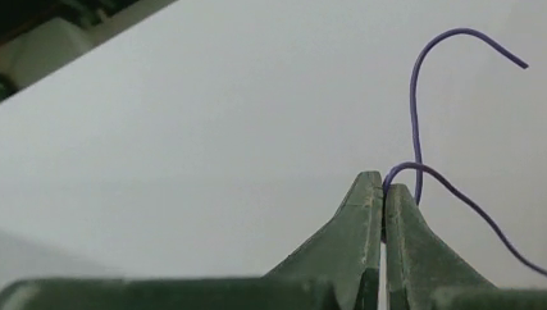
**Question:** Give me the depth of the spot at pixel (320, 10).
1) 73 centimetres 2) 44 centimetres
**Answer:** 1) 73 centimetres

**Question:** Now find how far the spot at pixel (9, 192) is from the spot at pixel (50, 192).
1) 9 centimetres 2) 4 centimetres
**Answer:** 2) 4 centimetres

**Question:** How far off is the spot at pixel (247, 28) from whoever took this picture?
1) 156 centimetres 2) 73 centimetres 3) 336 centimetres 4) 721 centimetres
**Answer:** 2) 73 centimetres

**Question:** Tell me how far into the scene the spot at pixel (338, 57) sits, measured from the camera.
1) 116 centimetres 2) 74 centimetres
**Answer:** 2) 74 centimetres

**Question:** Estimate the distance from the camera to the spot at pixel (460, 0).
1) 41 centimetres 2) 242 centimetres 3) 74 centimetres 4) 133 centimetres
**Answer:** 3) 74 centimetres

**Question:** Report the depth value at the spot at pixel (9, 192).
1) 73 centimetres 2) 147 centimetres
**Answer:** 1) 73 centimetres

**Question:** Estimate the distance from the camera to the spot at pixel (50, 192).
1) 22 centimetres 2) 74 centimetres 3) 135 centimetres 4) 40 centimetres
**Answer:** 2) 74 centimetres

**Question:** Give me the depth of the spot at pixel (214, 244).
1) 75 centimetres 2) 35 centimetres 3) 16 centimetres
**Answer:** 1) 75 centimetres

